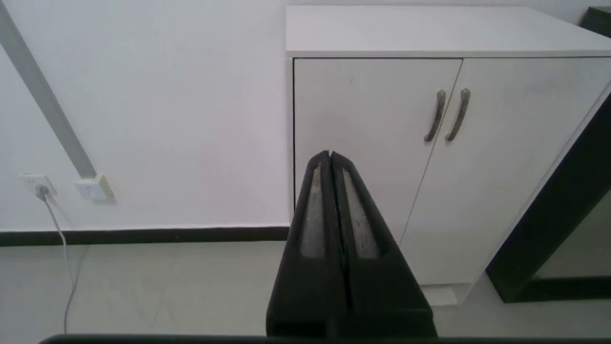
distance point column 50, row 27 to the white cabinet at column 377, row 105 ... 641 millimetres
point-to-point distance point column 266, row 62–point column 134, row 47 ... 268 millimetres
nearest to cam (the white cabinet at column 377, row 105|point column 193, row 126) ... The white cabinet at column 377, row 105
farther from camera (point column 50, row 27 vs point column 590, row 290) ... Point column 590, row 290
